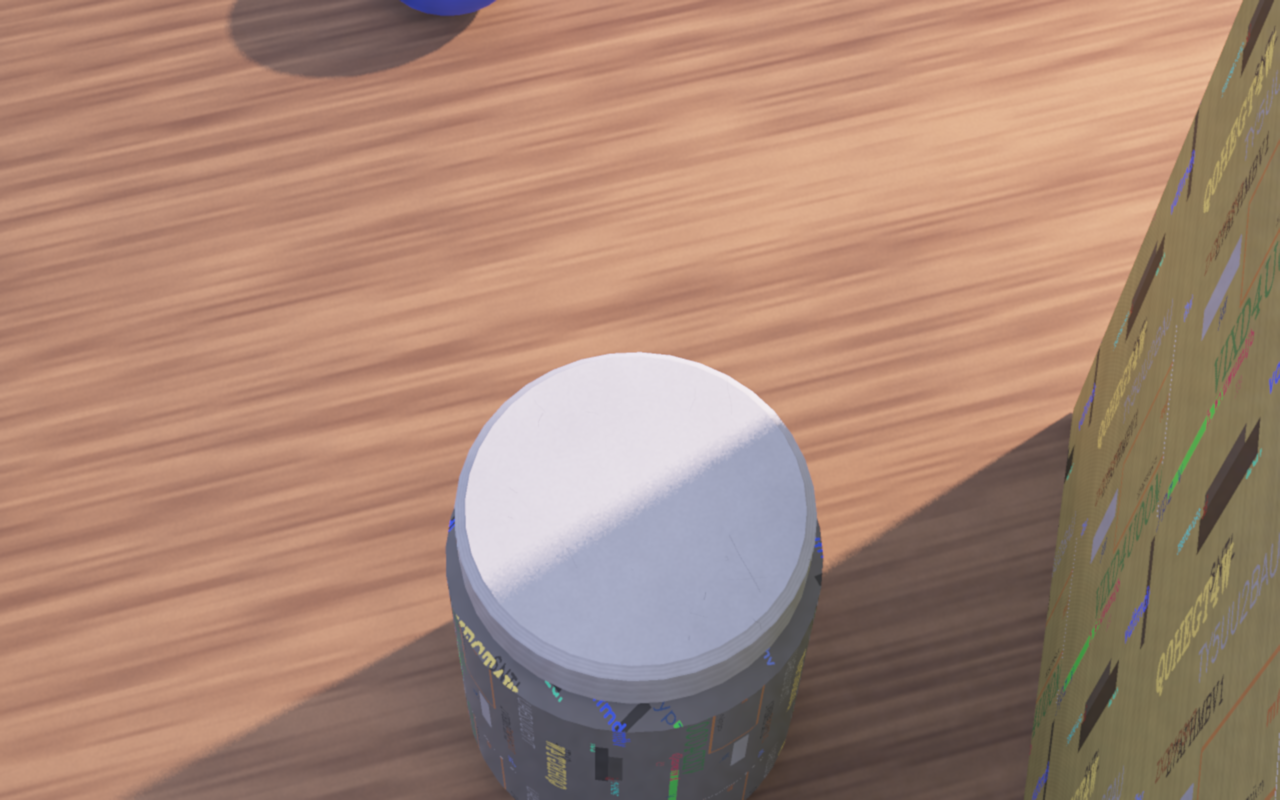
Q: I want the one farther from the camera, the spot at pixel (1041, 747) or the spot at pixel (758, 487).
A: The more distant is the spot at pixel (1041, 747).
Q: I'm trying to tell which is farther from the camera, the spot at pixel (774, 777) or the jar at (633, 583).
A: The spot at pixel (774, 777) is further.
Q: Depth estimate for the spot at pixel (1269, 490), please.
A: 26.6 centimeters or so.
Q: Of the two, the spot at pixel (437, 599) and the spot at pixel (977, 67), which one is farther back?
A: The spot at pixel (977, 67) lies farther out.
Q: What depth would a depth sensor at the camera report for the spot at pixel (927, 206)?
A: 51.7 centimeters, roughly.
